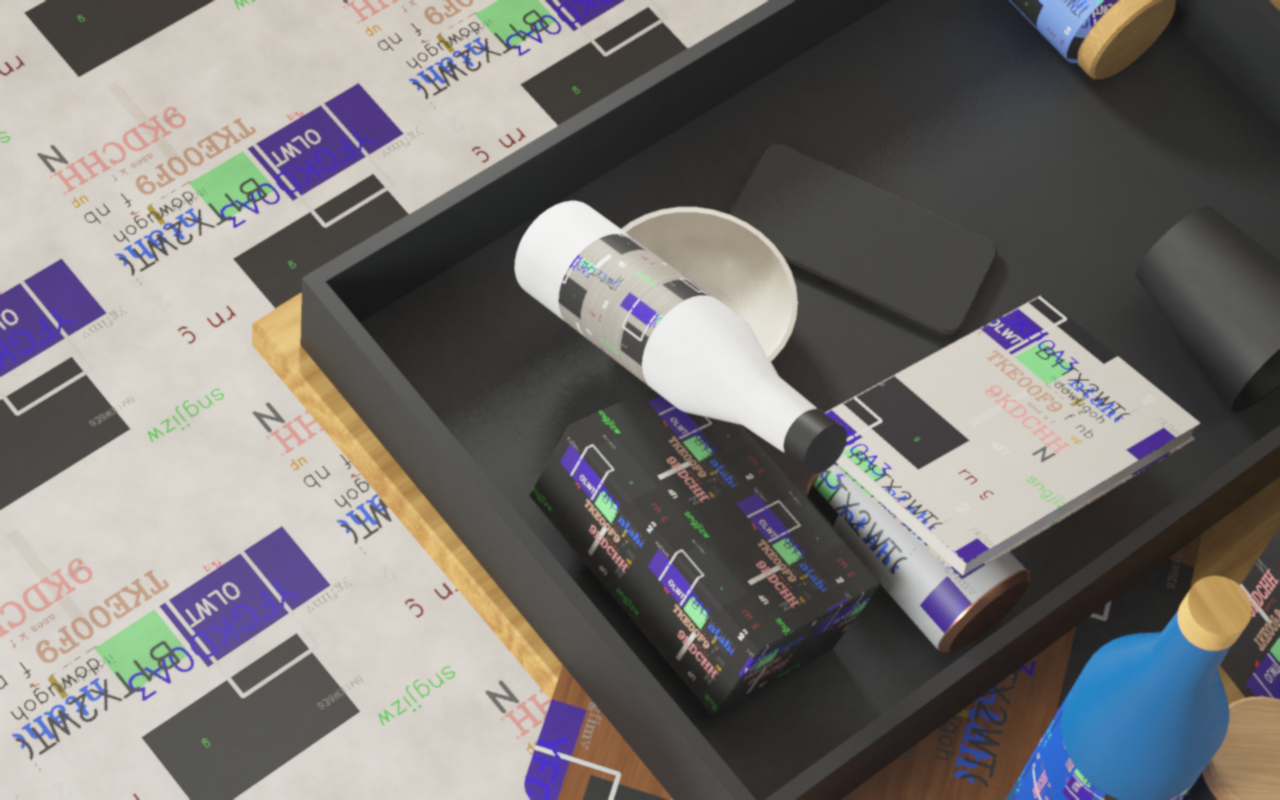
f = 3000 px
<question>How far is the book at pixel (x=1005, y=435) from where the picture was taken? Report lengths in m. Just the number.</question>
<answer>1.66</answer>
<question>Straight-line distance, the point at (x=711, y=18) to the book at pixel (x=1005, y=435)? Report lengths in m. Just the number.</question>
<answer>1.45</answer>
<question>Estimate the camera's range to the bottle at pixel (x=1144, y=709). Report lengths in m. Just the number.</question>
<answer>1.44</answer>
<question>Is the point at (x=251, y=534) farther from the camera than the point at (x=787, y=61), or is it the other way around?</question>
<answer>point at (x=251, y=534)</answer>
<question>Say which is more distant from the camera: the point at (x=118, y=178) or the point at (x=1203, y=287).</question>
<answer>point at (x=118, y=178)</answer>
